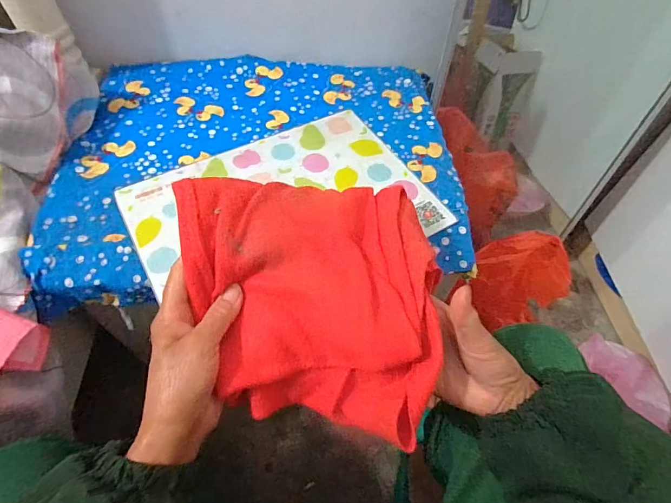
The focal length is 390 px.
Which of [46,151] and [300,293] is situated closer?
[300,293]

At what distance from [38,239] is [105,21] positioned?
0.359 meters

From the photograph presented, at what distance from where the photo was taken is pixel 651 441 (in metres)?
0.283

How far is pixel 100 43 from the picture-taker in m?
0.602

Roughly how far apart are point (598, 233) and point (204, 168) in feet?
3.093

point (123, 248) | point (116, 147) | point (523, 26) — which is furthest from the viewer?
point (523, 26)

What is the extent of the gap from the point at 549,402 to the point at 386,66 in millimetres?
568

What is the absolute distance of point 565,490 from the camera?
0.291 metres

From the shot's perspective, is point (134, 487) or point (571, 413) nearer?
point (134, 487)

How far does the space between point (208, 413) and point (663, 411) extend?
0.955m

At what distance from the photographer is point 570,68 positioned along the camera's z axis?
102.9 cm

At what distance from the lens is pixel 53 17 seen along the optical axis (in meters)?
0.540

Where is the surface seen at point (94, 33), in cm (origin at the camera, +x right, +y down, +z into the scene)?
(-36.4, -32.9, 59.0)

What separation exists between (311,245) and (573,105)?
1.018m

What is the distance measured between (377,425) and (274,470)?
23.29 inches

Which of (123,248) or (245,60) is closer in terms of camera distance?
(123,248)

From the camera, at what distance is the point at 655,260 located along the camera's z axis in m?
0.816

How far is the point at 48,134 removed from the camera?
47.0 cm

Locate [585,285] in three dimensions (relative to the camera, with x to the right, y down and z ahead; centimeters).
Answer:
(66.2, 9.1, 103.6)

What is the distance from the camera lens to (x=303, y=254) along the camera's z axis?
1.049 feet

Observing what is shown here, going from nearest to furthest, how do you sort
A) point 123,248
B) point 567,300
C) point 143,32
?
point 123,248 → point 143,32 → point 567,300

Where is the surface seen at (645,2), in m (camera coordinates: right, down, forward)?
(0.628, -0.505, 0.793)

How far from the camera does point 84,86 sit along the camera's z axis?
53.7 centimetres
